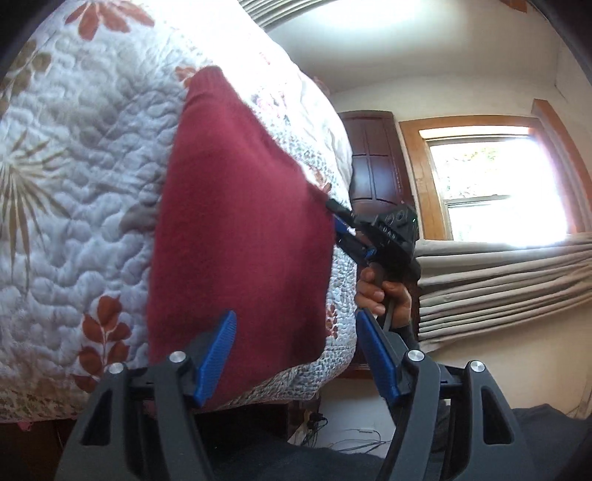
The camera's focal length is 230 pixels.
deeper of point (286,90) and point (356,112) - Point (356,112).
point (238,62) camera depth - 61.9 centimeters.
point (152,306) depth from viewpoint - 15.0 centimeters.
